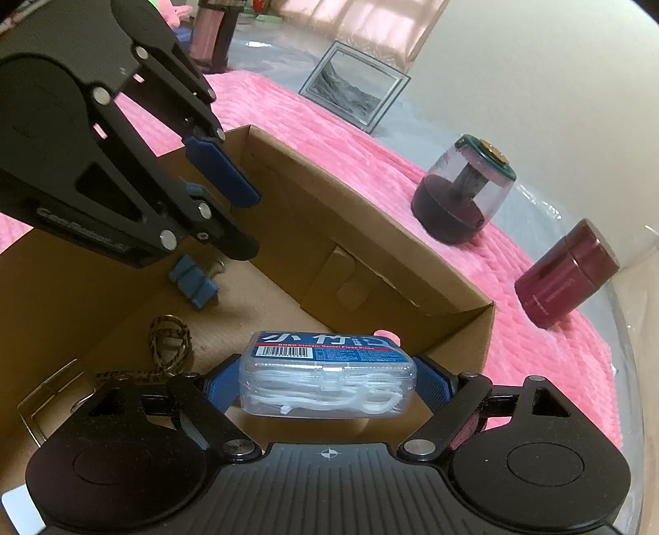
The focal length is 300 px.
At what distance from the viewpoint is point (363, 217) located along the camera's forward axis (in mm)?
192

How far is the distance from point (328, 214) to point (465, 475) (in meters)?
0.180

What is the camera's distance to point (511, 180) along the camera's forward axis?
372 millimetres

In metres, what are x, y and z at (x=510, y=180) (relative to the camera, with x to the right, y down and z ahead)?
(0.263, -0.150, 0.371)

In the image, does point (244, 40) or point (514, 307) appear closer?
point (514, 307)

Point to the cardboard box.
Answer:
(371, 263)

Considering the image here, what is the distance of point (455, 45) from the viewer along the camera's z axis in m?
0.810

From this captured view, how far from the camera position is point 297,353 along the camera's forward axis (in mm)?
129

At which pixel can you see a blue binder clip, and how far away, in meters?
(192,281), 0.234 meters

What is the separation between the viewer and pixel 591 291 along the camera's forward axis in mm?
374

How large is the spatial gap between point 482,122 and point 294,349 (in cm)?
118.5

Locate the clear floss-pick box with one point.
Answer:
(328, 377)

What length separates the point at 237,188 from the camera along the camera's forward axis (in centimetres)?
16.4

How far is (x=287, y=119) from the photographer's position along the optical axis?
0.490 metres

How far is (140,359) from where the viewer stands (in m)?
0.195

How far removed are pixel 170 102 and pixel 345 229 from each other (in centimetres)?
13.4

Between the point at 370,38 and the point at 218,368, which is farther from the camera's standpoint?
the point at 370,38

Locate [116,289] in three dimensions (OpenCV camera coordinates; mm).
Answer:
(-147, 3, 178)

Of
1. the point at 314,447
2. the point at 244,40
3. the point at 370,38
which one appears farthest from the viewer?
the point at 370,38

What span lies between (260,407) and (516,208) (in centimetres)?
89.5
